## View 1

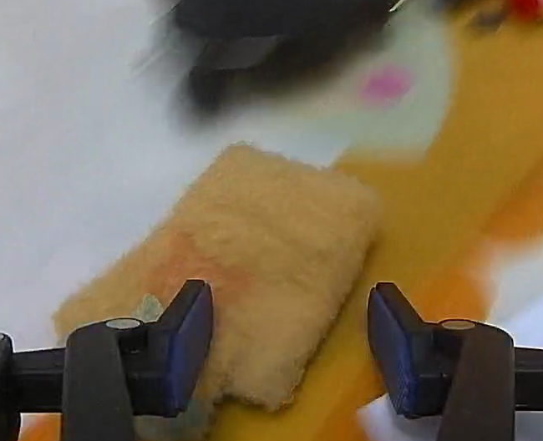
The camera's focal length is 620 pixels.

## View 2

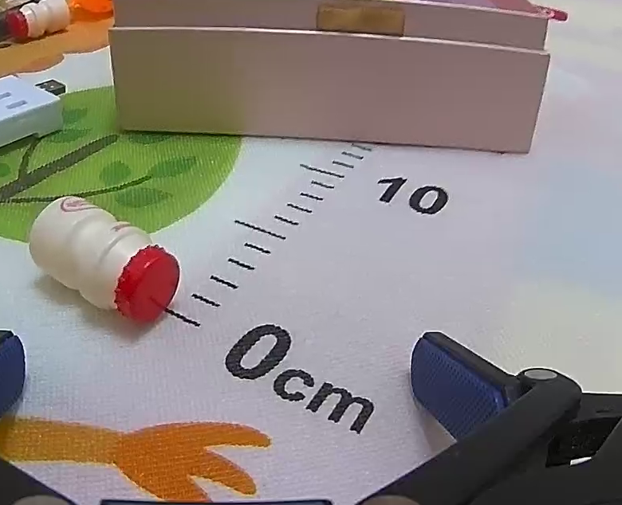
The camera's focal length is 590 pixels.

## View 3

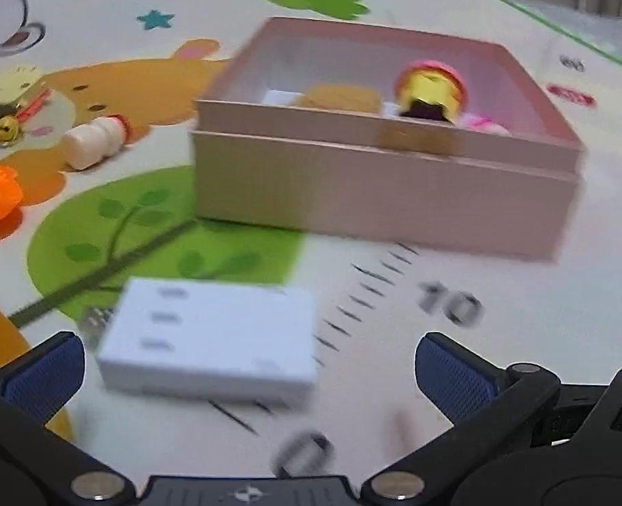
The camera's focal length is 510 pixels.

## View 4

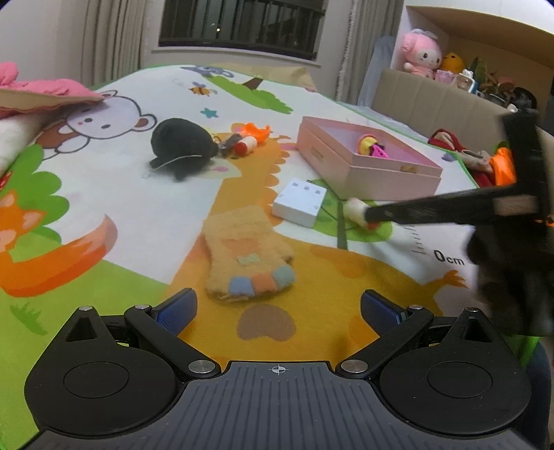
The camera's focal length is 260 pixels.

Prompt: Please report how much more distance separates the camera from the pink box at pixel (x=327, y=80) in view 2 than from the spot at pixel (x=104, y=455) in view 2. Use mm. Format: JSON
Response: {"value_mm": 123}

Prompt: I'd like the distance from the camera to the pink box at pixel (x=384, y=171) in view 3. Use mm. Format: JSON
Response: {"value_mm": 236}

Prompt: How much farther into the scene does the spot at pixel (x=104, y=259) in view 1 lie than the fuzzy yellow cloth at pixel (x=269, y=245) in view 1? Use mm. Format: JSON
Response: {"value_mm": 62}

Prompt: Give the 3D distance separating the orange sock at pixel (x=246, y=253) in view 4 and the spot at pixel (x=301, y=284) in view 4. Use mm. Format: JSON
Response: {"value_mm": 50}

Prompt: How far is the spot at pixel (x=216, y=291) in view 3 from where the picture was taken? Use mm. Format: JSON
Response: {"value_mm": 195}

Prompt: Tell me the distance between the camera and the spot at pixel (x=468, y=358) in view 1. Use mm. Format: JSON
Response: {"value_mm": 86}

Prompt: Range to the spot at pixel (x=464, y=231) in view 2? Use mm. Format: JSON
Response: {"value_mm": 214}

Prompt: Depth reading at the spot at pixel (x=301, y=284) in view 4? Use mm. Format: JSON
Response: {"value_mm": 203}

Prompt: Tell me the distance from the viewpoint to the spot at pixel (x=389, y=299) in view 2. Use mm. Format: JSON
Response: {"value_mm": 181}

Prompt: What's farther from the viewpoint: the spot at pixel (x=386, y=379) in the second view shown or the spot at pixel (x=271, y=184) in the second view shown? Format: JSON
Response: {"value": "spot at pixel (x=271, y=184) in the second view shown"}

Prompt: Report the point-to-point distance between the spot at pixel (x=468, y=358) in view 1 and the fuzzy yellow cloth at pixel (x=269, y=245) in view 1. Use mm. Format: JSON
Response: {"value_mm": 78}

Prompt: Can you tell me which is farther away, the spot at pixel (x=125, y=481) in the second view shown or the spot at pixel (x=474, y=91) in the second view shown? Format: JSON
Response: {"value": "spot at pixel (x=474, y=91) in the second view shown"}

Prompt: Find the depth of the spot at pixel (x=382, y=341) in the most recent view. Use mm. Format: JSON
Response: {"value_mm": 70}

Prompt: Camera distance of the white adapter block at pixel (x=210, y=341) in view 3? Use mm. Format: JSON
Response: {"value_mm": 175}

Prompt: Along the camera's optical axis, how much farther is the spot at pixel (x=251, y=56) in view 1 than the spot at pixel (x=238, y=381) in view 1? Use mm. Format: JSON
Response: {"value_mm": 50}

